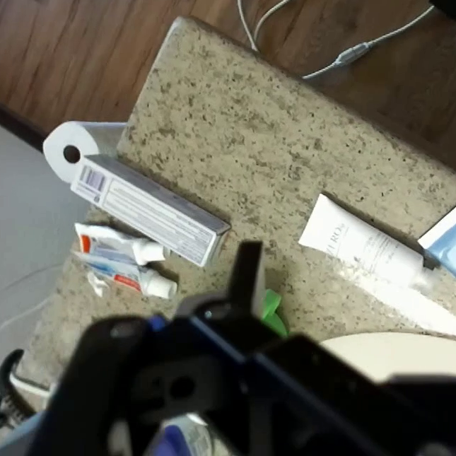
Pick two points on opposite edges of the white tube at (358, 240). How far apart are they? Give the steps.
Actual size ≈ 10.4 cm
Edge pixels: (309, 218), (429, 272)
Size in the image = √((429 − 309)² + (272 − 218)²) = 132 px
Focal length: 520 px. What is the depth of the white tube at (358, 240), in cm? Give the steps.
Distance from the camera = focal length × actual size / size in the image = 520 × 10.4 / 132 = 41.0 cm
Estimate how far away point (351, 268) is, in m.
0.43
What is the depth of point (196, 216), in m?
0.43
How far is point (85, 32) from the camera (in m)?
1.36
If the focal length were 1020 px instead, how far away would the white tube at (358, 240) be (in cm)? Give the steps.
Distance from the camera = focal length × actual size / size in the image = 1020 × 10.4 / 132 = 80.4 cm
